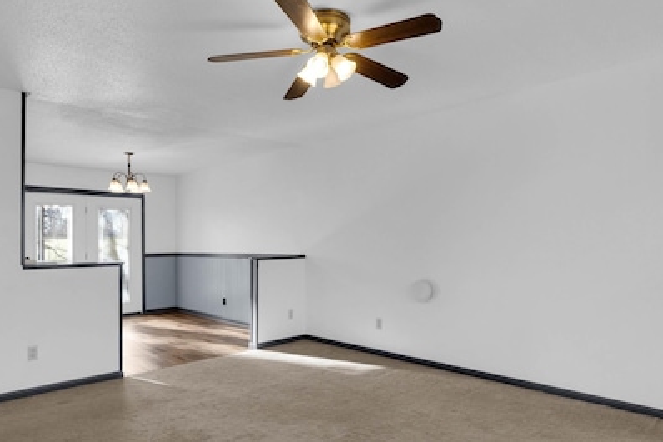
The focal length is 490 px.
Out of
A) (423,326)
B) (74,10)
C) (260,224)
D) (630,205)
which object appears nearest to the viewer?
(74,10)

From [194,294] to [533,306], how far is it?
5585 millimetres

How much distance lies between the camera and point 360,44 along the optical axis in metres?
2.45

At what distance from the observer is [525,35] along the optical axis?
305 centimetres

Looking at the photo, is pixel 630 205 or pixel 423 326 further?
pixel 423 326

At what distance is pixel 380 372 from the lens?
4464 millimetres

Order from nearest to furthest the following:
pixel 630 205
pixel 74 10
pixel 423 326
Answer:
pixel 74 10
pixel 630 205
pixel 423 326

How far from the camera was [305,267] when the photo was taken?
5.99m

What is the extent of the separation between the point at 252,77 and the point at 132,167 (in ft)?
15.3

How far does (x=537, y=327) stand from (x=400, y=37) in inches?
108

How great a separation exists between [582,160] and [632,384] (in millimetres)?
1664

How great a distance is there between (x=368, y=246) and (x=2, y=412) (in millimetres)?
3567

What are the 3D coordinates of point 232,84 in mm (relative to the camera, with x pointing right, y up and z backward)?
(-782, 1057, -3811)

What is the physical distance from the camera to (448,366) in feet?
15.0

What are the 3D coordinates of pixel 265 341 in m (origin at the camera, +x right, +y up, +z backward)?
(-0.76, -1.38, -5.47)

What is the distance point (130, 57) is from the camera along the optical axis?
10.6 ft

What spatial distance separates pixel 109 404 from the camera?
11.5ft

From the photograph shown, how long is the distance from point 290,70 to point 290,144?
2549 millimetres

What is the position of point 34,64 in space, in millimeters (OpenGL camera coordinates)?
(-2006, 1048, -3229)

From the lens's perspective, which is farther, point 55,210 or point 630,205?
point 55,210

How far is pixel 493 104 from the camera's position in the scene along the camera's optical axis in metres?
4.35

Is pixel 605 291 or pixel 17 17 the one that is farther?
pixel 605 291

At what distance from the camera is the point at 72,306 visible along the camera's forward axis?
401 centimetres
